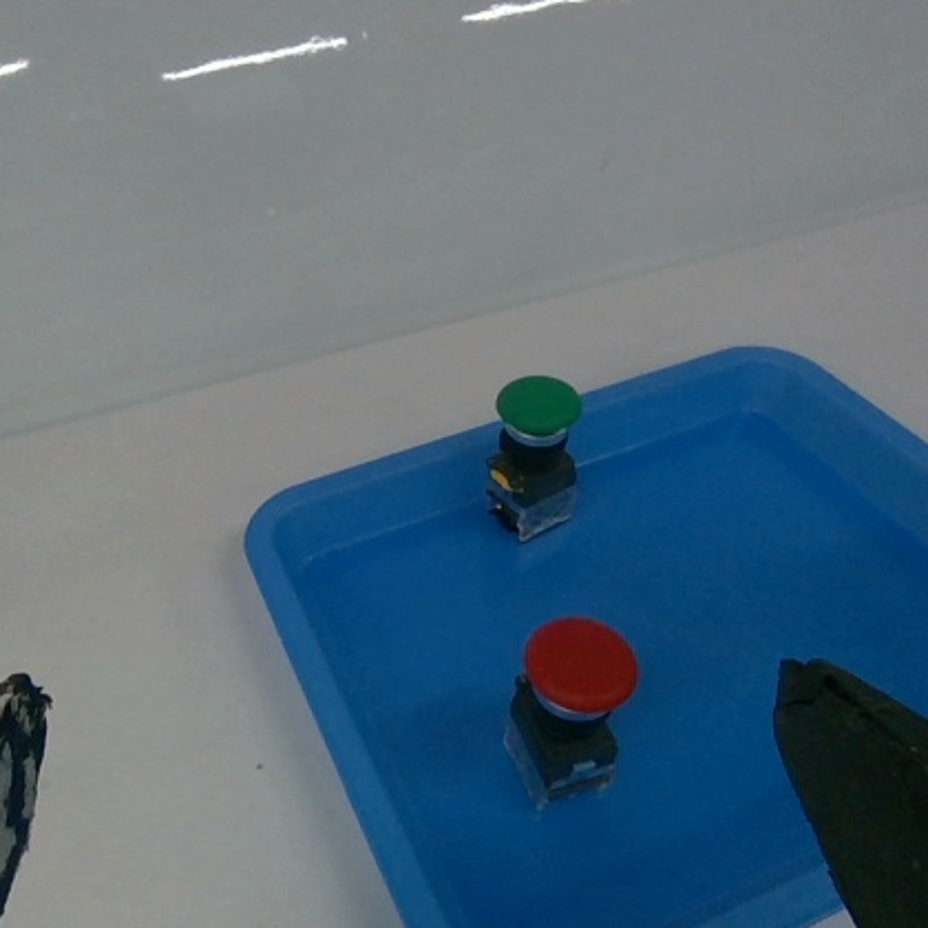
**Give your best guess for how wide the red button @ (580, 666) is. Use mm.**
approx. 36mm

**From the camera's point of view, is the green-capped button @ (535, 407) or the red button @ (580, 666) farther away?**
the green-capped button

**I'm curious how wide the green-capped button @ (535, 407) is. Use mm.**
approx. 36mm

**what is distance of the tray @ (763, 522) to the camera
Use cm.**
approx. 43.7cm

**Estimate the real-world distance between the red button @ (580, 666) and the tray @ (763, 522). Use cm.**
approx. 19.4cm

